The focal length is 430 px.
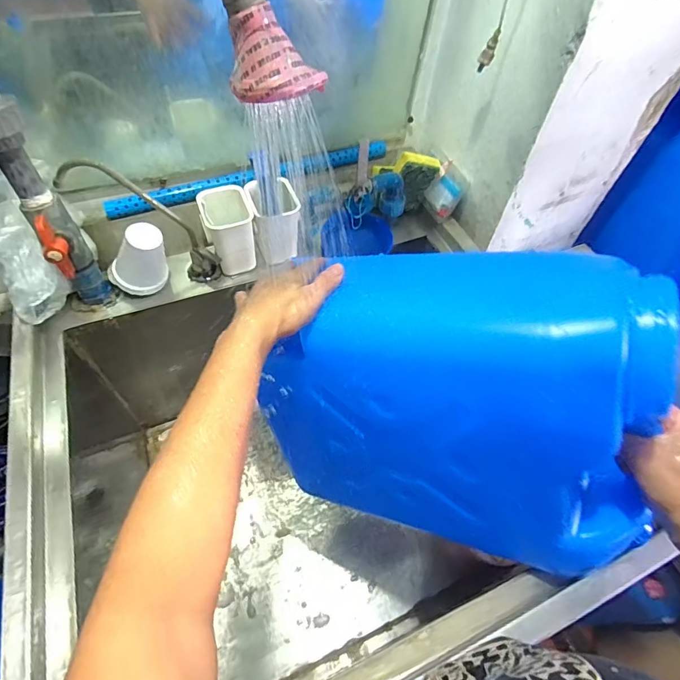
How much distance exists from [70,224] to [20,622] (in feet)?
1.473

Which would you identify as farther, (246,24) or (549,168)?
(549,168)

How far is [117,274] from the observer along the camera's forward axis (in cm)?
64.8

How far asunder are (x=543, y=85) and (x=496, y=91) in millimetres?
87

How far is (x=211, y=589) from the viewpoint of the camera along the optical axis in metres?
0.280

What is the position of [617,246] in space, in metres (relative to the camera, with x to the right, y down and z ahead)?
(0.658, -0.222, 0.996)

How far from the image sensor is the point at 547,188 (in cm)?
69.6

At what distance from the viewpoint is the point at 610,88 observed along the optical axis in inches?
22.28

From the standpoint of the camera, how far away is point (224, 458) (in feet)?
1.011

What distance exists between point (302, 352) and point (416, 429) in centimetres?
13.5

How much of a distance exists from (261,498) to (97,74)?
0.782 meters

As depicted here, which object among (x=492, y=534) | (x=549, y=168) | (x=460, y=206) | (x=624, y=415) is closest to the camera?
(x=624, y=415)

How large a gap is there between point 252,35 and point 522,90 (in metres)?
0.458

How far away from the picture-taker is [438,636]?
0.451 m

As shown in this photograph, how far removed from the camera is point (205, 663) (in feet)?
0.825

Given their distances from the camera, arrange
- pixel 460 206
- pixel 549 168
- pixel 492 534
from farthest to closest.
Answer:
1. pixel 460 206
2. pixel 549 168
3. pixel 492 534

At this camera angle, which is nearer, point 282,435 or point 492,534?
point 492,534

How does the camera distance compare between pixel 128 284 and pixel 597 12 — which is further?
pixel 128 284

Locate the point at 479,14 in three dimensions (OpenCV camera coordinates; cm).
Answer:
(20.5, -47.8, 59.5)

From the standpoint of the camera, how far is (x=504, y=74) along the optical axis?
58.9 centimetres

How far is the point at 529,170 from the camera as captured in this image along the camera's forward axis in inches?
24.73

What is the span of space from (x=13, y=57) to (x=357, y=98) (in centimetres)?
48.9

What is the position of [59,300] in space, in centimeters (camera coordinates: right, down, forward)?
(-40.5, -5.8, 62.0)
